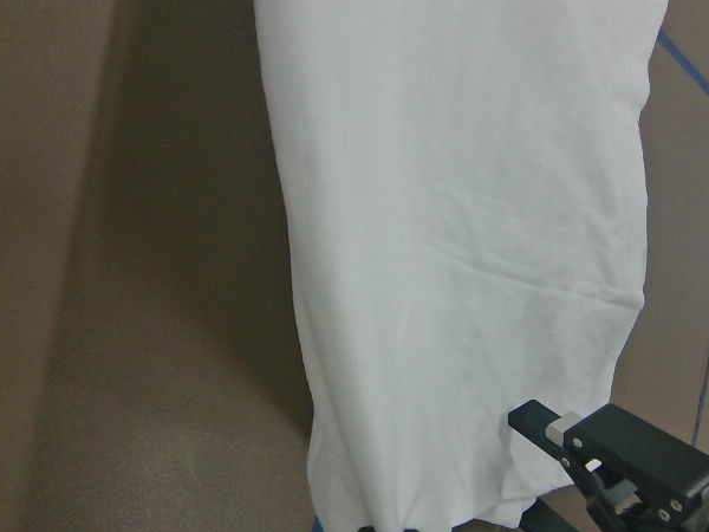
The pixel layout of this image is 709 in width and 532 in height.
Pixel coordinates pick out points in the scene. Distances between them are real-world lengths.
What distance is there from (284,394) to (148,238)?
89 mm

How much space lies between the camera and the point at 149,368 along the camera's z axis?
0.208m

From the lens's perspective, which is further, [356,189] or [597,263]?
[597,263]

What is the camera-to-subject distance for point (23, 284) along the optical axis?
0.598 feet

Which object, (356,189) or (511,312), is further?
(511,312)

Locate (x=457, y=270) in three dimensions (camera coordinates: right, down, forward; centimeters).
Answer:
(5.6, 0.2, 29.7)

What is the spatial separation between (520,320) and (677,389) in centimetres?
23.0

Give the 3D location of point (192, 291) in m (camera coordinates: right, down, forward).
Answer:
(-0.064, 0.010, 0.216)

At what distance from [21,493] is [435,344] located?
0.190 meters

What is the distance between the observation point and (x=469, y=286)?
303 mm

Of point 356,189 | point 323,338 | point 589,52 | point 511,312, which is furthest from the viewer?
point 589,52

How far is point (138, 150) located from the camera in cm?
20.1

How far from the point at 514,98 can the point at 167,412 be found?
9.72 inches

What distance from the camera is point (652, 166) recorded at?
419 millimetres

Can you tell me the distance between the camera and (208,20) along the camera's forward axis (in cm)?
21.3

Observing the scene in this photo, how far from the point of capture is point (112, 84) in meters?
0.195

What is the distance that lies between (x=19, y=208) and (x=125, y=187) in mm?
35

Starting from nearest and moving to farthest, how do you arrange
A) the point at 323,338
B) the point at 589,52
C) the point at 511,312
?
the point at 323,338 < the point at 511,312 < the point at 589,52

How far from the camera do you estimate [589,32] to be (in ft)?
1.163

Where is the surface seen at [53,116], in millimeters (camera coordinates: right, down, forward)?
(-102, -51, 184)

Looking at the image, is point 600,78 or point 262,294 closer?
point 262,294

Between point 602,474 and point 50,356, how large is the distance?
0.246 metres

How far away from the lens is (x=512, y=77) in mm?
314
